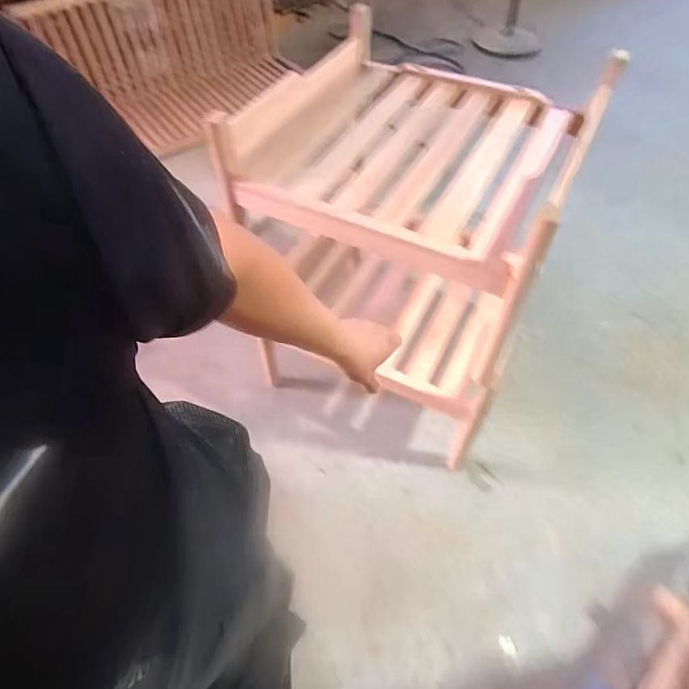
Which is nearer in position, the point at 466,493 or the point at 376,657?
the point at 376,657

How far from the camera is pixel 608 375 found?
5.556 feet

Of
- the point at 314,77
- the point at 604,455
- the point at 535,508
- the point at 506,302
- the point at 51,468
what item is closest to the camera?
the point at 51,468

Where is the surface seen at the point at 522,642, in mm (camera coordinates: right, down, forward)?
(417, 698, 1189)

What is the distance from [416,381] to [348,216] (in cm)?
51.3

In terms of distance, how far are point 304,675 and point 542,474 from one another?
2.694 feet

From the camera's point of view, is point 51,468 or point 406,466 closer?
point 51,468

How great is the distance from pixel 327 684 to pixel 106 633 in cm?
103.2

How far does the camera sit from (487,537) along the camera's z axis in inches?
52.74

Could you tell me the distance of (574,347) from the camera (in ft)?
5.689

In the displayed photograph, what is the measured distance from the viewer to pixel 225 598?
0.423m

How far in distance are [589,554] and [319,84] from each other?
1.358m

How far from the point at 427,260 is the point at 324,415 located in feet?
2.636

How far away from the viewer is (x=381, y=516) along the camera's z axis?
4.608 ft

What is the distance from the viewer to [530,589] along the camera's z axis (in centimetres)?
125.1

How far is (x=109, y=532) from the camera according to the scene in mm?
368

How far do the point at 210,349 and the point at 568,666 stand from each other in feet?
4.092

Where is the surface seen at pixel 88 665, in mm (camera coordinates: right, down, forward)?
(-178, 223, 340)

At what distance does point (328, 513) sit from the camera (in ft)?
4.618

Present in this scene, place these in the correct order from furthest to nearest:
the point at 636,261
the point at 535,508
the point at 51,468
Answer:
the point at 636,261, the point at 535,508, the point at 51,468

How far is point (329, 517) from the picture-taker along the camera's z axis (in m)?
1.404

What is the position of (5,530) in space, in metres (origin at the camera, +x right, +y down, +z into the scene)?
(-0.250, 0.136, 0.353)

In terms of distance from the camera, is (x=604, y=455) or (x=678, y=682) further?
(x=604, y=455)
